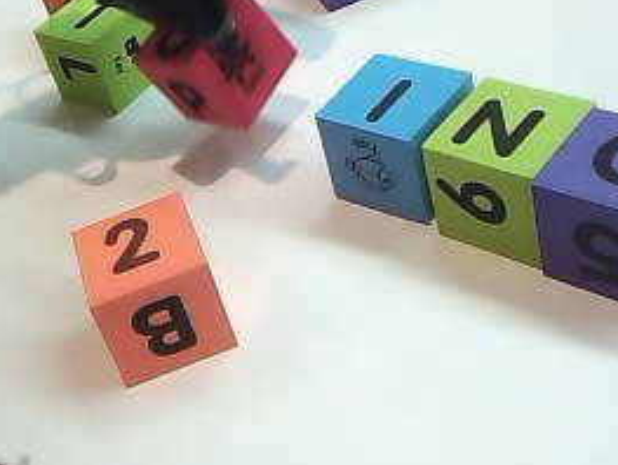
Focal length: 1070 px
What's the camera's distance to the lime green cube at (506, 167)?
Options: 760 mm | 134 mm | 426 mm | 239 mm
426 mm
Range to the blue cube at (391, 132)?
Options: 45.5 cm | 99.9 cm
45.5 cm
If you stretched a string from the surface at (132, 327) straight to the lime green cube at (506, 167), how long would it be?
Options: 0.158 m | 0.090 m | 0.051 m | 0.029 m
0.158 m
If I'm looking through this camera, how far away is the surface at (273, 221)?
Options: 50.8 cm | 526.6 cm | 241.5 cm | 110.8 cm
50.8 cm
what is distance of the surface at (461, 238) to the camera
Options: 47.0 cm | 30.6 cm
47.0 cm
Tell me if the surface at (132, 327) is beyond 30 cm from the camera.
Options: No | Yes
Yes
